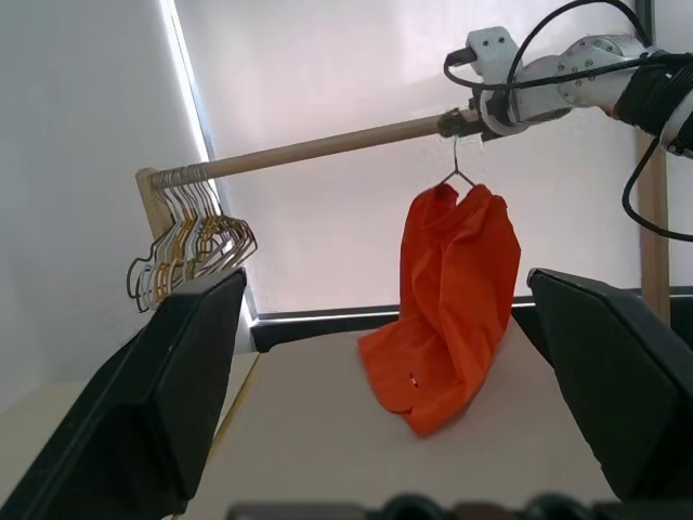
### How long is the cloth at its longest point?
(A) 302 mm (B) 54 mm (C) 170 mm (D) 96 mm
(A) 302 mm

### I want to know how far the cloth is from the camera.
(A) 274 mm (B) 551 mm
(B) 551 mm

